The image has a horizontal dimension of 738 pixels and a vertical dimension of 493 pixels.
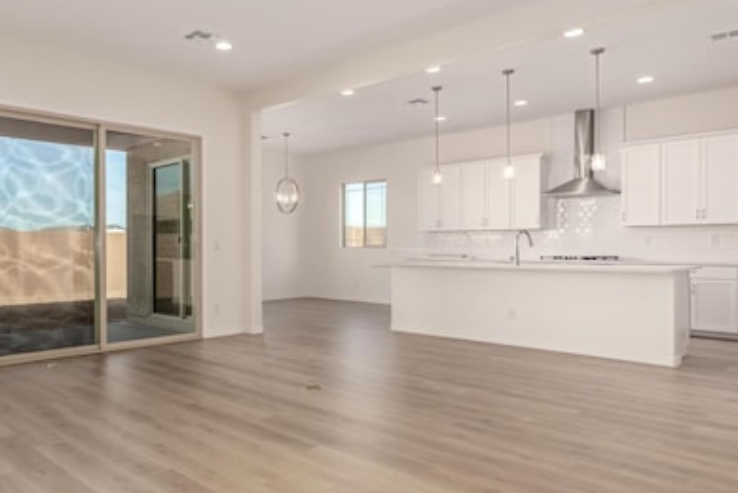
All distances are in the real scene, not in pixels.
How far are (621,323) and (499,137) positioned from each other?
4.43 m

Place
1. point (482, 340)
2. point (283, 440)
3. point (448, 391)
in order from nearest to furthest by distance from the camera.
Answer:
point (283, 440), point (448, 391), point (482, 340)

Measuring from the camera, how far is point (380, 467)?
2954mm

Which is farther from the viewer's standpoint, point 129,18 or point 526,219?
point 526,219

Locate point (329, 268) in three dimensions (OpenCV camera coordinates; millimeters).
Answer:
(-880, 457, 11939)

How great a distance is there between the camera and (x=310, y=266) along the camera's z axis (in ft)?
40.3

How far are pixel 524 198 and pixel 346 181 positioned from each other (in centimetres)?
391

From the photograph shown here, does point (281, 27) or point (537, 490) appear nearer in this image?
point (537, 490)

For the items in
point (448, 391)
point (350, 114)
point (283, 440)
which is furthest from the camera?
point (350, 114)

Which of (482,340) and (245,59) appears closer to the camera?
(245,59)

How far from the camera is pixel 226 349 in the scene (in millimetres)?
5994

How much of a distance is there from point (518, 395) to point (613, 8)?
2876 millimetres

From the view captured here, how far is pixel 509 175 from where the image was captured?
6.88 meters

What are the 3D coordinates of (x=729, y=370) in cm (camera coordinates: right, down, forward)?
(314, 110, 554)

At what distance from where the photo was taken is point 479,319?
6.96 meters

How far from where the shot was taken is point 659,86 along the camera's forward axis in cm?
737

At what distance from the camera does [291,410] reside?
12.7 ft

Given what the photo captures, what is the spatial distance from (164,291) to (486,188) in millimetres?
5377

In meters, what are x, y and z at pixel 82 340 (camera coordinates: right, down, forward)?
(-3.00, 0.99, 5.63)

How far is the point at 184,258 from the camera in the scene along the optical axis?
6.66 metres

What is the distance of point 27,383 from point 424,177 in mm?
7330

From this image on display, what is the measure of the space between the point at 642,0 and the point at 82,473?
4.58m

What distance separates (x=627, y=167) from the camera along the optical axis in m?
8.16
